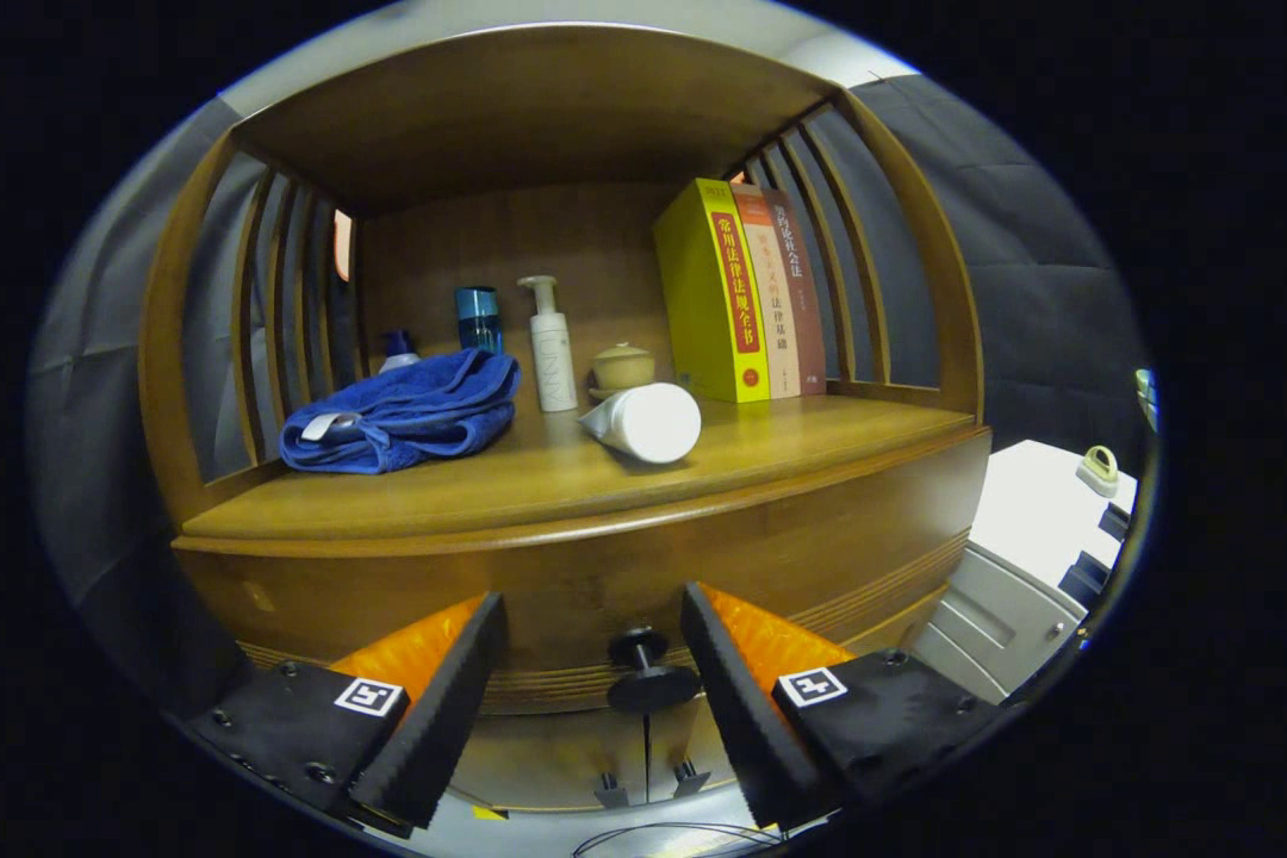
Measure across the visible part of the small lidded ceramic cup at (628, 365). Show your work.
Physical span ≈ 7.2 cm
Endpoints: (593, 377), (653, 357)
Apparent span = √((653 - 593)² + (377 - 357)²) = 63 px
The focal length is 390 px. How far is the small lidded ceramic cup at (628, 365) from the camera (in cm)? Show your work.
Depth = focal length × physical span / apparent span = 390 × 7.2 / 63 = 44.6 cm
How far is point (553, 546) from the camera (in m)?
0.137
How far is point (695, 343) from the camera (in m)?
0.411
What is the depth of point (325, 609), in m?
0.137
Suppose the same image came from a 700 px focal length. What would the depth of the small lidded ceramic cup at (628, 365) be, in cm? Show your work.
Depth = focal length × physical span / apparent span = 700 × 7.2 / 63 = 80.0 cm
